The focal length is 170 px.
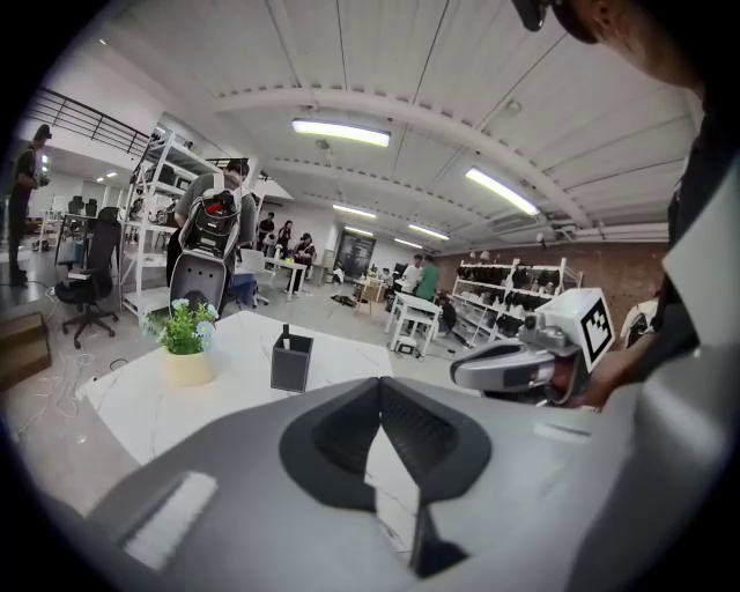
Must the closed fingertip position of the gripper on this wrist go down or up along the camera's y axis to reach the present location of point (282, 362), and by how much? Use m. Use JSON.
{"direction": "down", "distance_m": 0.103}

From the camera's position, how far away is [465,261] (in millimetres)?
4756

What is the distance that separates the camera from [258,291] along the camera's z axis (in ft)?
10.851

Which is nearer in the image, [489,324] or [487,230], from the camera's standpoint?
[489,324]

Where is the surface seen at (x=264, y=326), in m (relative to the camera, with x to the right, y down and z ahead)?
(-0.450, 0.135, 0.653)

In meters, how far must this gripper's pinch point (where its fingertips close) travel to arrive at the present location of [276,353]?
0.338

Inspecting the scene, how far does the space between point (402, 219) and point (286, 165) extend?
3.220 meters

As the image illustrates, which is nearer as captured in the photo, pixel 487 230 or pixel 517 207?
pixel 517 207

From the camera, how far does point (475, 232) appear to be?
4.190 metres

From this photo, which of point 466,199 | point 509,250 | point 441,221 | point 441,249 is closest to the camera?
point 466,199

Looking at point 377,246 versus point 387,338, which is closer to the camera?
point 387,338

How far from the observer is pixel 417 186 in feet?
10.094

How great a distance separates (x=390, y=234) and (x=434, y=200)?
1.698m

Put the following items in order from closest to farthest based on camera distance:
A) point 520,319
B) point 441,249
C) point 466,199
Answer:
1. point 520,319
2. point 466,199
3. point 441,249

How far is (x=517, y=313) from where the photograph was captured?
2.420 meters

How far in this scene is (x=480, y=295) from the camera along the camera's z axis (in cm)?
351.4

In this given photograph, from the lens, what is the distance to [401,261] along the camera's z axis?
4.867 m

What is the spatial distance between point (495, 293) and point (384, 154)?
10.545 feet

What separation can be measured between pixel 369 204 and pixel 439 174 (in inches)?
96.74

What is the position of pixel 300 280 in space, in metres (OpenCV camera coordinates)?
(-1.621, -0.315, 3.739)

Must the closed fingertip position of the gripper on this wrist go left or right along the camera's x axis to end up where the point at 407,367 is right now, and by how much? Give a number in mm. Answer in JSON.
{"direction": "right", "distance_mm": 448}

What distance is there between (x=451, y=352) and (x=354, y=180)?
12.774 ft

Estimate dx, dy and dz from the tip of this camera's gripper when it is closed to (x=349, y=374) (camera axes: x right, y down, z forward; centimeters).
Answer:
(-8.0, 20.1, 41.5)

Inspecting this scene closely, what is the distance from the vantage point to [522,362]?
0.130 metres

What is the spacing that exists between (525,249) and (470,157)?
2411 mm

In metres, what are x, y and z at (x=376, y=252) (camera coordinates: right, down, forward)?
(0.115, -1.181, 4.833)

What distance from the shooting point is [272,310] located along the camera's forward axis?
103.87 inches
